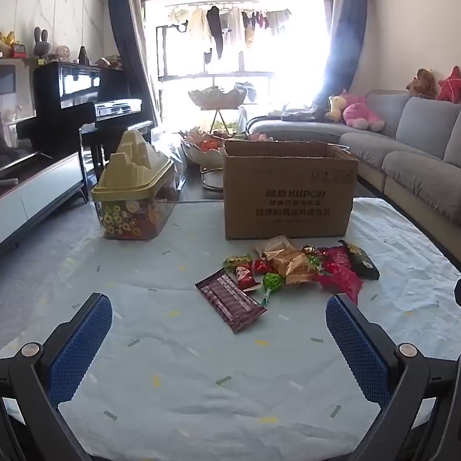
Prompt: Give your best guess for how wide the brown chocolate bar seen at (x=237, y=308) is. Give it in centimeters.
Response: Somewhere near 3.9 centimeters.

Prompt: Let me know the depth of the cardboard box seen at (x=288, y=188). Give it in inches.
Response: The camera is 16.1 inches from the cardboard box seen at (x=288, y=188).

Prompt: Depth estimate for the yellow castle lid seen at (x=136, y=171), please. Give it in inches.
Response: 17.3 inches from the camera.

